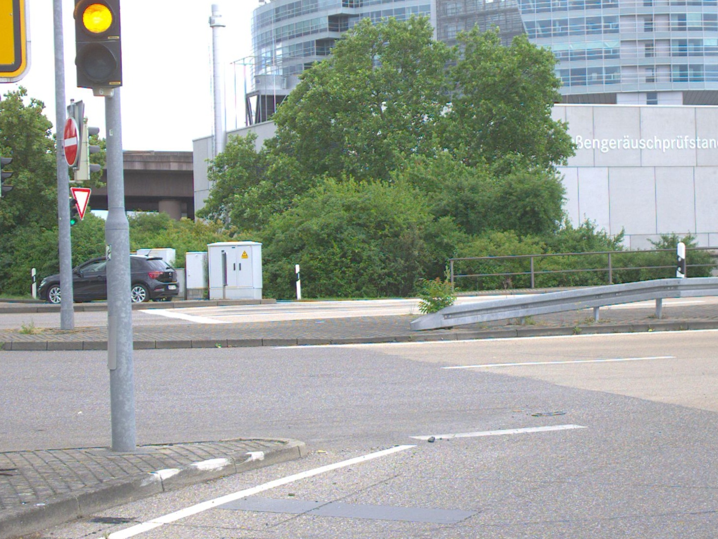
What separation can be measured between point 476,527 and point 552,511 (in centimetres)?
67

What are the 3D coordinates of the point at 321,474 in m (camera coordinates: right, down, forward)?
(-0.24, 1.32, 10.82)

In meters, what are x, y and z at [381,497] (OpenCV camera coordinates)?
(0.13, 1.33, 9.82)

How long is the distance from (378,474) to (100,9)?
3.51 metres

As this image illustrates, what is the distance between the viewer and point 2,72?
10219 mm

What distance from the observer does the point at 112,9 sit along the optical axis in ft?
35.9

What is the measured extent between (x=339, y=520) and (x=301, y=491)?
1054mm

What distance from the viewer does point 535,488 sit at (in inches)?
406

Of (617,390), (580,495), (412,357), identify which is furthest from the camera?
(412,357)

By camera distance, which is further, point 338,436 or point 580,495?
point 338,436

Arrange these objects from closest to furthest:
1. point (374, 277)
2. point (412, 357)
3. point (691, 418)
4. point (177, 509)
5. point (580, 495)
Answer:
point (177, 509)
point (580, 495)
point (691, 418)
point (412, 357)
point (374, 277)

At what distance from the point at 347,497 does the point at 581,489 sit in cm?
149

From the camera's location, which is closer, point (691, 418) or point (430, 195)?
point (691, 418)

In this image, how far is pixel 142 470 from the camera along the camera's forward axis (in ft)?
33.3

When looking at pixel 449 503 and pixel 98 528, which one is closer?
pixel 98 528

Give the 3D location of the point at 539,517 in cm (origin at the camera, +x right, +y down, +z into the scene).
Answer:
(98, 134, 911)

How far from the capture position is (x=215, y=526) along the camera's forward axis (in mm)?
8761

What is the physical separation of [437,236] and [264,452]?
133 ft

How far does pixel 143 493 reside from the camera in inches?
371

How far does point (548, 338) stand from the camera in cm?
2470

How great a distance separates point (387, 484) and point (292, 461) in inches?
43.4

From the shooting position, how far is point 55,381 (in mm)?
18299

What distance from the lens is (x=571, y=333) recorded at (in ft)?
82.9
